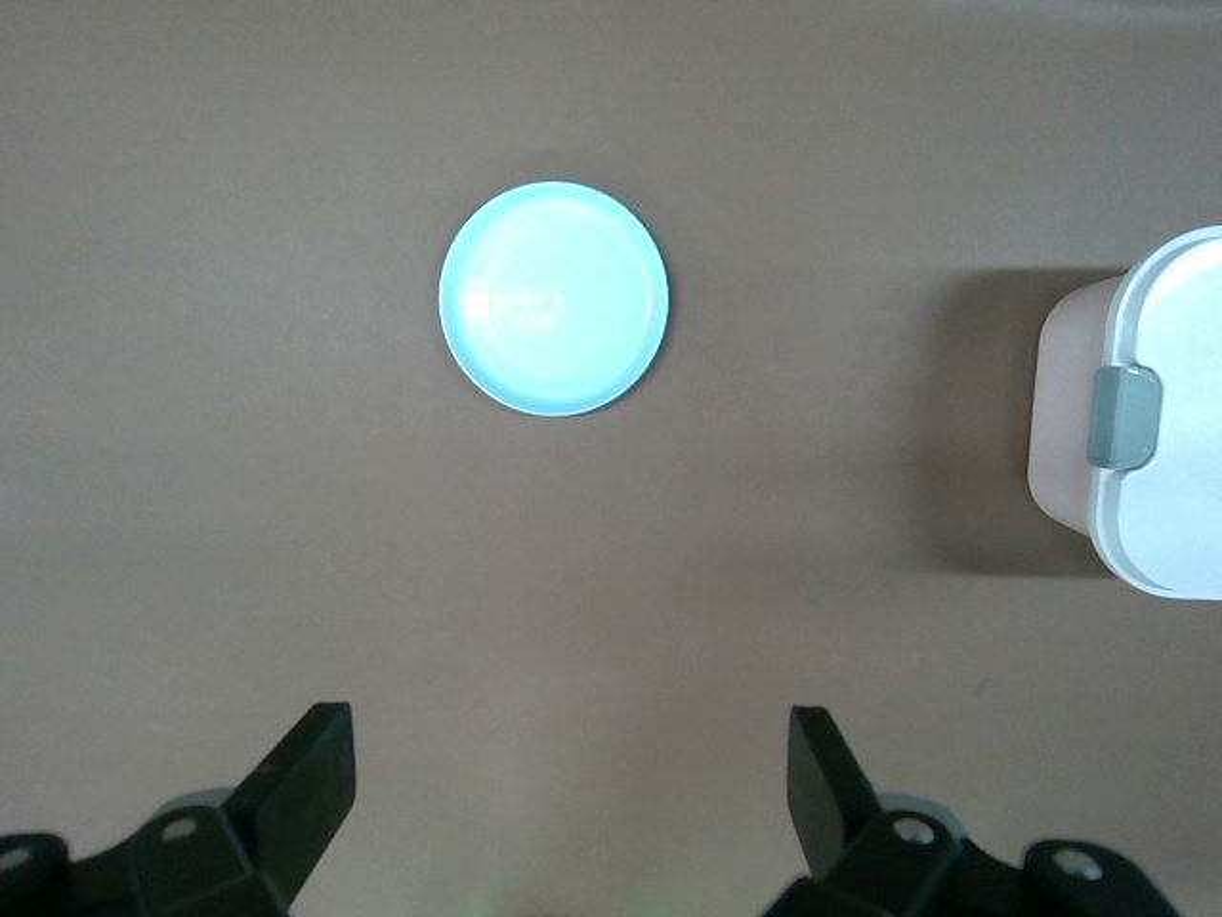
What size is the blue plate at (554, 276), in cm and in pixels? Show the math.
Real span ≈ 18.5 cm
Edges: (553, 182), (553, 415)
Span in the image = 415 - 182 = 233 px
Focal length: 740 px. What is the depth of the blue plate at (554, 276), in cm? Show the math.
Distance from the camera = focal length × real span / span in the image = 740 × 18.5 / 233 = 58.8 cm
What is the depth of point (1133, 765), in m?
0.659
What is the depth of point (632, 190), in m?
0.599
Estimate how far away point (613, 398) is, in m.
0.607
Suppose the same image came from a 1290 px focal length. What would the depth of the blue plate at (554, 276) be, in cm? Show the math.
Distance from the camera = focal length × real span / span in the image = 1290 × 18.5 / 233 = 102.4 cm
